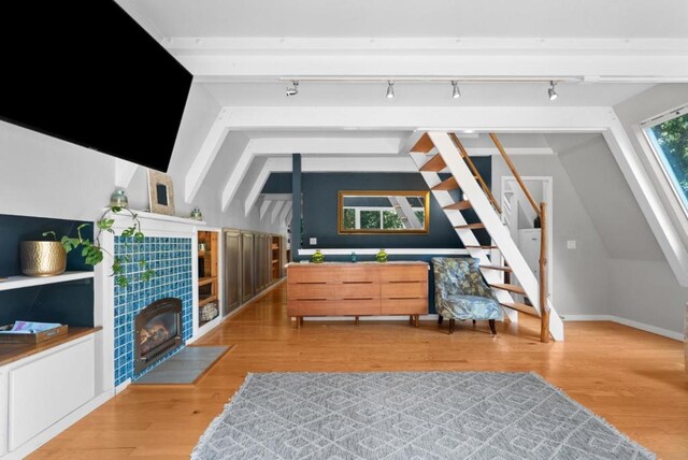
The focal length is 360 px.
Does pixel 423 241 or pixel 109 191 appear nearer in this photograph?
pixel 109 191

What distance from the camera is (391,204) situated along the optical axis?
5766 mm

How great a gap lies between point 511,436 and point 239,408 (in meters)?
1.79

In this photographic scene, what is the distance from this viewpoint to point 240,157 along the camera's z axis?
207 inches

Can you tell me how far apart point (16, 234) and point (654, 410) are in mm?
4489

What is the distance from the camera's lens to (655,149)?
3.84 m

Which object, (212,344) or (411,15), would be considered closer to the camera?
(411,15)

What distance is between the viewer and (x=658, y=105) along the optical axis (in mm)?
3549

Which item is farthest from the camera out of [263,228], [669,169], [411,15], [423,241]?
[263,228]

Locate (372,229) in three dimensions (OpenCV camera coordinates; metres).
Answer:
(0.45, -0.01, 5.71)

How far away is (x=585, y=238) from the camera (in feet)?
17.6

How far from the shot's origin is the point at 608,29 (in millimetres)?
2629

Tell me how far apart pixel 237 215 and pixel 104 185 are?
342 cm

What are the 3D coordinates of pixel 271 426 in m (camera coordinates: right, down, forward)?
(-0.47, 1.27, 2.31)

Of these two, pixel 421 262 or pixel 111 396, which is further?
pixel 421 262

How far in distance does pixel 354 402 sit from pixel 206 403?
43.0 inches

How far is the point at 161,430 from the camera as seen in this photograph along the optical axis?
230cm

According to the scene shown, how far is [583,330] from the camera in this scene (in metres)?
4.77

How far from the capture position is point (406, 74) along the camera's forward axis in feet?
9.45

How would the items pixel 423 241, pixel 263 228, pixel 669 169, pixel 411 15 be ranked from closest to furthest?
pixel 411 15 → pixel 669 169 → pixel 423 241 → pixel 263 228

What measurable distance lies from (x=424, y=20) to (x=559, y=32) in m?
1.06

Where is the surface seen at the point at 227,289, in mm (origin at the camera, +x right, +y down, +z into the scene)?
(-1799, 920, 5535)

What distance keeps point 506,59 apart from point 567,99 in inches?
57.7
